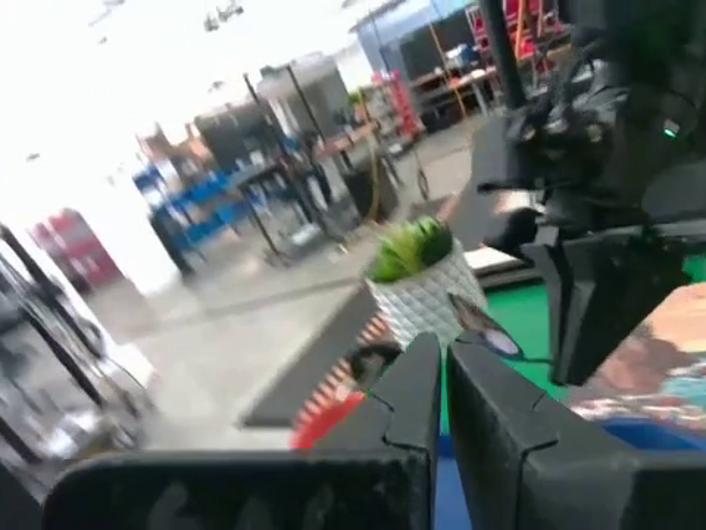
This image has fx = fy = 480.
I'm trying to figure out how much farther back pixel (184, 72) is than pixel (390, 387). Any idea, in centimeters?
535 centimeters
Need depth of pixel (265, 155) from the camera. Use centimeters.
510 centimeters
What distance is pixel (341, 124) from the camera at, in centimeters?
544 centimeters
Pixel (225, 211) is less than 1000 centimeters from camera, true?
Yes
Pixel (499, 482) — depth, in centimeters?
6 centimeters
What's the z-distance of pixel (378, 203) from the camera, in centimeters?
492 centimeters
